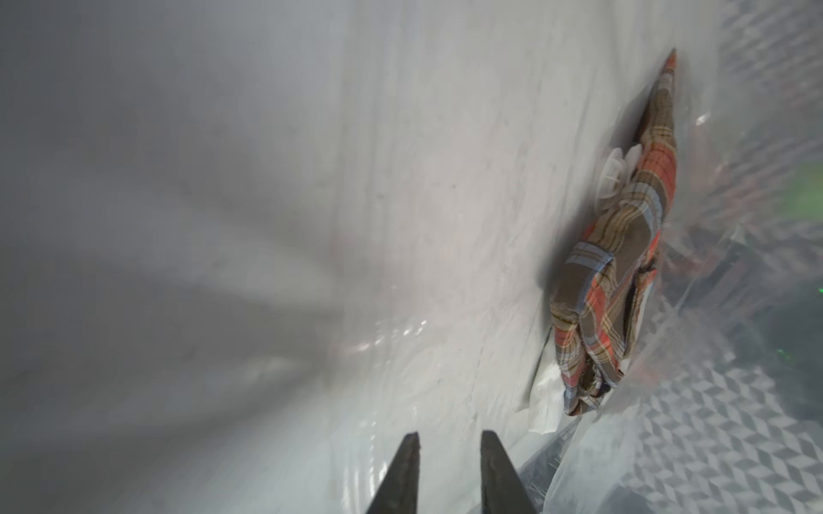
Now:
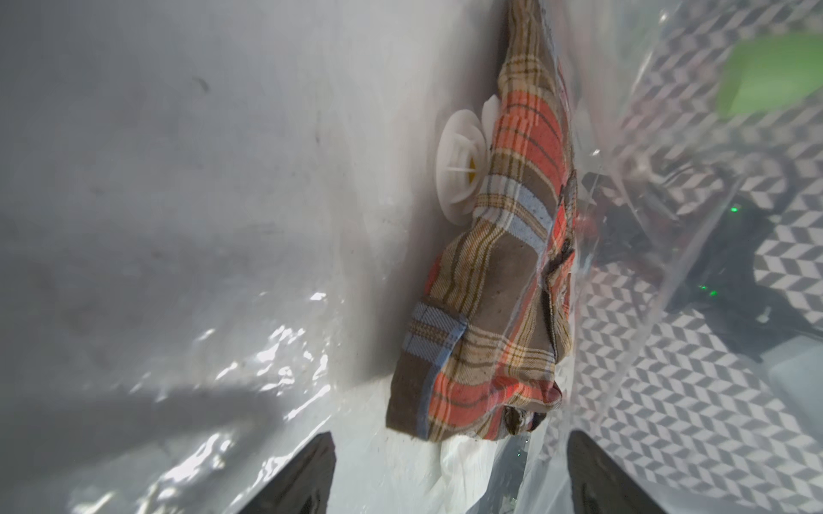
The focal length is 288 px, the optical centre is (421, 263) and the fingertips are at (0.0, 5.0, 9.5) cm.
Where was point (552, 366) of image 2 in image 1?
[620, 355]
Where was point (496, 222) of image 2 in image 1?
[638, 206]
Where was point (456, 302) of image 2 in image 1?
[605, 245]
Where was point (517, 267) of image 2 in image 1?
[641, 240]
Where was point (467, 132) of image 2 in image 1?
[620, 160]
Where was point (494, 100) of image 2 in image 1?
[639, 146]
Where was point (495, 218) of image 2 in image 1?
[637, 204]
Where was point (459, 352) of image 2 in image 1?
[605, 271]
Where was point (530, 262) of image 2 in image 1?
[646, 242]
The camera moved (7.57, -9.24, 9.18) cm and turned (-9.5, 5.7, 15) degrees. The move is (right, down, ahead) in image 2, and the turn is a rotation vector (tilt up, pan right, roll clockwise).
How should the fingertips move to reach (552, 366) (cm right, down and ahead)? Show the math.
In image 1: (620, 355)
Lens distortion: small
With the camera's turn undone = (620, 355) rotated by (9.5, -5.7, -15) degrees = (586, 255)
Shift in y = 255 - 366 = -111 px
Pixels from centre = 255 - 263 = -8 px
Depth = (focal length * move down - pixels from centre * move ahead) / shift = (288 * (-9.24) - (-8) * 9.18) / (-111) = (-2661.12 - (-73.44)) / (-111) = -2587.68 / (-111) = 23.3 cm
Right of the camera: about 10.6 cm
Down from the camera: about 7.8 cm
Offset = (right, down, depth) - fingertips = (10.6, 7.8, 23.3) - (0.0, 5.0, 9.5) = (10.6, 2.8, 13.8) cm
Is that point where the fingertips would close? no
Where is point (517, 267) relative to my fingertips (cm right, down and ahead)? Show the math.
In image 1: (641, 240)
Lens distortion: small
With the camera's turn undone = (641, 240) rotated by (9.5, -5.7, -15) degrees = (588, 143)
Shift in y = 143 - 267 = -124 px
Pixels from centre = 143 - 263 = -120 px
Depth = (focal length * move down - pixels from centre * move ahead) / shift = (288 * (-9.24) - (-120) * 9.18) / (-124) = (-2661.12 - (-1101.6)) / (-124) = -1559.52 / (-124) = 12.6 cm
Right of the camera = (x - centre x) * depth / focal length = (517 - 421) * 12.6 / 288 = 4.2 cm
Down from the camera = (y - centre y) * depth / focal length = (267 - 263) * 12.6 / 288 = 0.2 cm
Offset = (right, down, depth) - fingertips = (4.2, 0.2, 12.6) - (0.0, 5.0, 9.5) = (4.2, -4.8, 3.1) cm
Is that point where the fingertips would close? no
